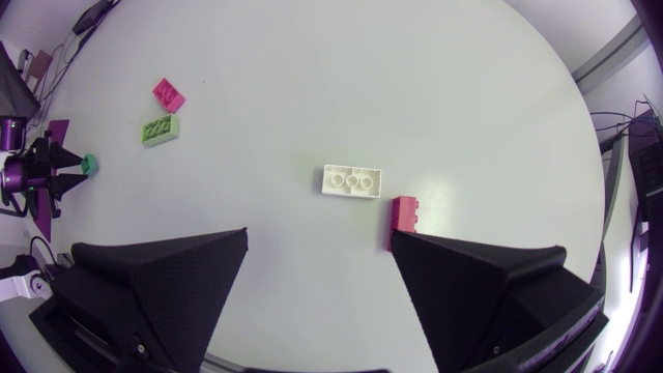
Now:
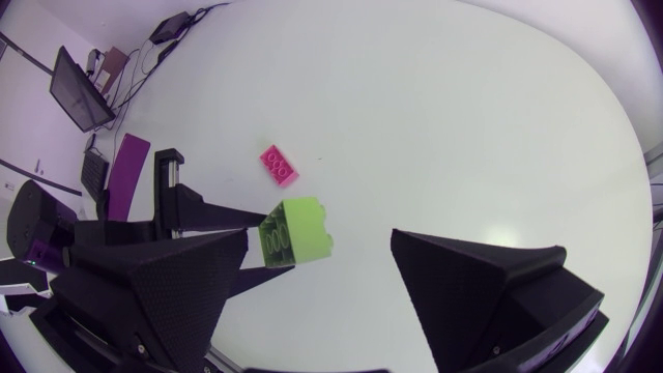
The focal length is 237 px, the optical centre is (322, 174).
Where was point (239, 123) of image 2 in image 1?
[140, 73]
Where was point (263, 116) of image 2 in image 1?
[159, 61]
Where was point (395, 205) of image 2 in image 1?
[272, 103]
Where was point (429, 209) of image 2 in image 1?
[307, 101]
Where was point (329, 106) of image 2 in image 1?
[215, 38]
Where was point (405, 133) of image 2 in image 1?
[281, 44]
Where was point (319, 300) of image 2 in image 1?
[208, 216]
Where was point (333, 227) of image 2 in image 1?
[214, 136]
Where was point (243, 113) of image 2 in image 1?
[144, 64]
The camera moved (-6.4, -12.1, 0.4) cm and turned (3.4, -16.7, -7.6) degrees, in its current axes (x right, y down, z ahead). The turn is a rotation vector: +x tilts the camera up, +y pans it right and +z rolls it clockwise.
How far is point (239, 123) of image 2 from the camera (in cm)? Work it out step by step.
Same point in image 1: (140, 73)
Lens distortion: too large to triangulate
Depth by eye: about 43.0 cm
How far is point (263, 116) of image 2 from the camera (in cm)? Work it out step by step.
Same point in image 1: (159, 61)
Lens distortion: too large to triangulate
Depth by eye: about 41.7 cm
